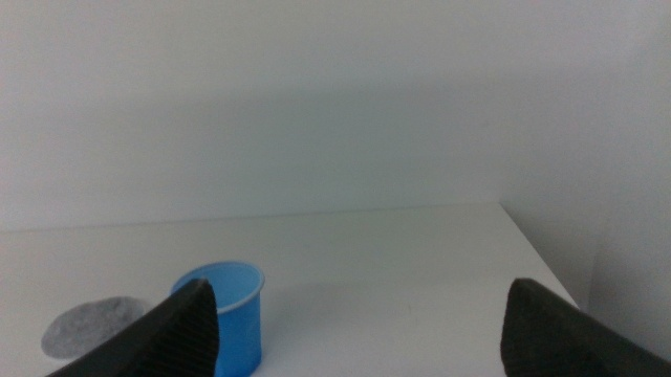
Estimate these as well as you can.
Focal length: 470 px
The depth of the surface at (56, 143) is 62.7 centimeters.
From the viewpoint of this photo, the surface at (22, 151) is 63.1 centimeters away.
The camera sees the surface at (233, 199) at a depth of 65.7 centimeters.
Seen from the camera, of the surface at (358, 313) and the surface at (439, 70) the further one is the surface at (439, 70).
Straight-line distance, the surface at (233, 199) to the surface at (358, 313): 28.4 centimeters.
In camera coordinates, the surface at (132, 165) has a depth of 63.7 centimeters.
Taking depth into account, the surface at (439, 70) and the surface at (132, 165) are 42.1 centimeters apart.
